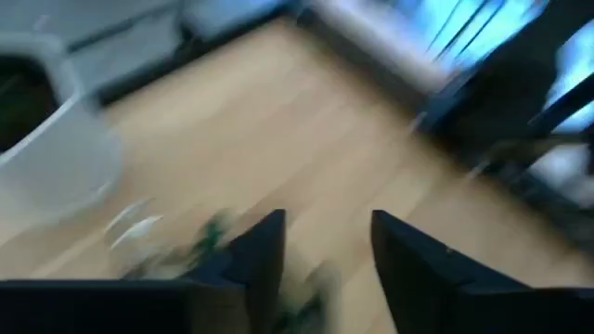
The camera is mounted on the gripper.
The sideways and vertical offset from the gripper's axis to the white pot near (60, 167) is 226 millimeters left and 34 millimeters down.
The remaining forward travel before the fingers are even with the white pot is 154 millimeters.
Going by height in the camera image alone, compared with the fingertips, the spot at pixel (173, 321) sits lower.
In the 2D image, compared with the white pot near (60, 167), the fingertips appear lower.
